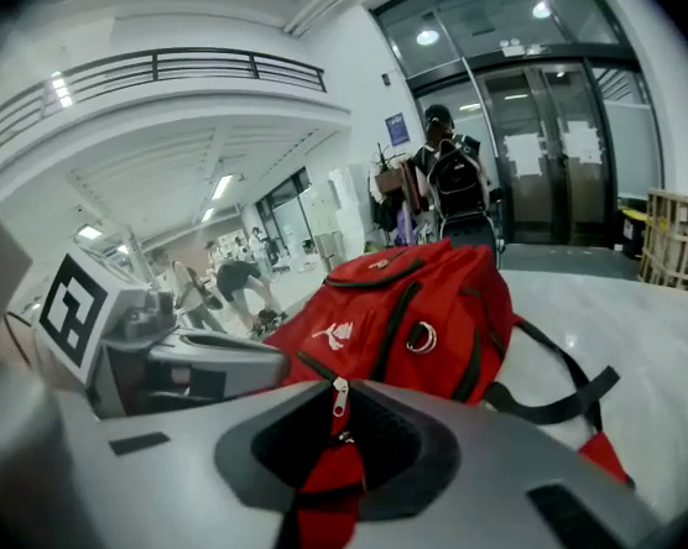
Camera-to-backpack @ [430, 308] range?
18.7 centimetres
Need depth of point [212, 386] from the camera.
10.7 centimetres
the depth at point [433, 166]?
91.0 centimetres
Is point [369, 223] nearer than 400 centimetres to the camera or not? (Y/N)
Y
